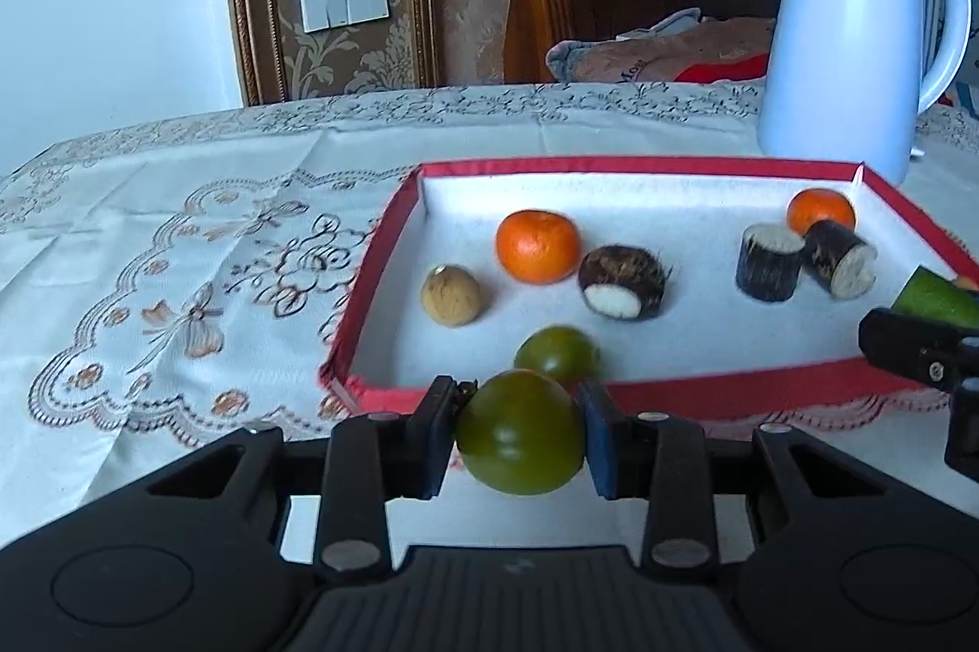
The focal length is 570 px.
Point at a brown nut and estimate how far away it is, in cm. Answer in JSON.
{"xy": [453, 296], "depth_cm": 24.9}
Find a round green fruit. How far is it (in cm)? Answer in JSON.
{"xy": [522, 431], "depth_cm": 12.4}
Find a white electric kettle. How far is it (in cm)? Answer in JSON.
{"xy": [862, 40], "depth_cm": 36.2}
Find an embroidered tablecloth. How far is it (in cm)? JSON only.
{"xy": [148, 296], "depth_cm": 28.7}
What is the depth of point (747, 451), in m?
0.092
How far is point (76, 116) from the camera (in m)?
0.711
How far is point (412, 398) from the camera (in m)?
0.184
